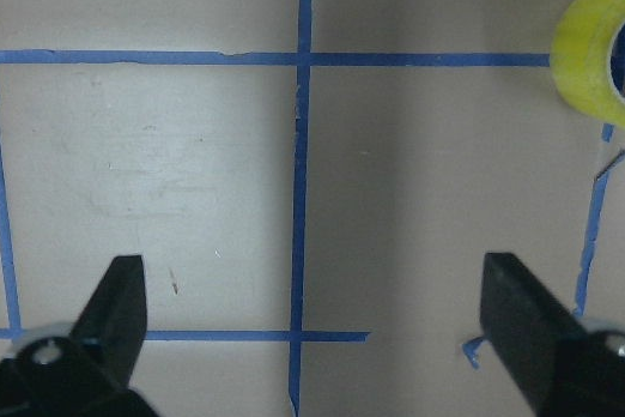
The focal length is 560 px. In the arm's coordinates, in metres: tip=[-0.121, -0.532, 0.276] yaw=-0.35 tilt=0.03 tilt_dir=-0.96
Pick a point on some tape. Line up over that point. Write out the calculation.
Tape: pixel (588, 30)
Going straight down, the gripper lands at: (287, 102)
Offset right in the picture ≈ 0.203 m
Offset up in the picture ≈ 0.051 m
Picture right, in the arm's axes = (cos(yaw), sin(yaw)) = (cos(-0.35), sin(-0.35)) = (0.939, -0.343)
Picture up, in the arm's axes = (-sin(yaw), cos(yaw)) = (0.343, 0.939)
Move = offset right · picture right + offset up · picture up = 0.203 · (0.939, -0.343) + 0.051 · (0.343, 0.939) = (0.208, -0.022) m
Goal = tip + move = (-0.121, -0.532) + (0.208, -0.022) = (0.087, -0.554) m
Length of the move = √(0.208² + (-0.022)²) = 0.209 m
Lined up before moving (within 0.02 m)? 0.209 ≥ 0.02, so no
